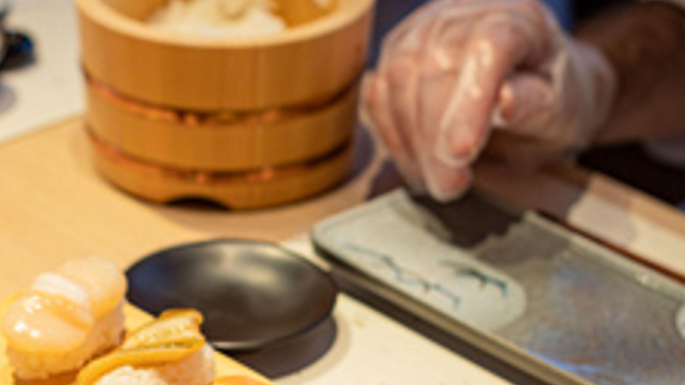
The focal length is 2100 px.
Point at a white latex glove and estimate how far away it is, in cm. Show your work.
Position in the image: (484, 87)
Opposite edges: (365, 108), (610, 65)
Size in pixels = √((610 - 365)² + (108 - 65)²) = 249 px
Physical size ≈ 12.1 cm
Distance from the camera = focal length × physical size / size in pixels = 2100 × 12.1 / 249 = 102.0 cm
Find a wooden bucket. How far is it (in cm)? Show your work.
Position in the image: (218, 77)
Opposite edges: (84, 71), (362, 68)
Size in pixels = √((362 - 84)² + (71 - 68)²) = 278 px
Physical size ≈ 13.6 cm
Distance from the camera = focal length × physical size / size in pixels = 2100 × 13.6 / 278 = 102.7 cm
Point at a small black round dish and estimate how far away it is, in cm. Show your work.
Position in the image: (236, 291)
Opposite edges: (129, 276), (334, 304)
Size in pixels = √((334 - 129)² + (304 - 276)²) = 207 px
Physical size ≈ 9.3 cm
Distance from the camera = focal length × physical size / size in pixels = 2100 × 9.3 / 207 = 94.3 cm
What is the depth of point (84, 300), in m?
0.86
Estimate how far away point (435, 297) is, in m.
0.95
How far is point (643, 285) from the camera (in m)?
0.95
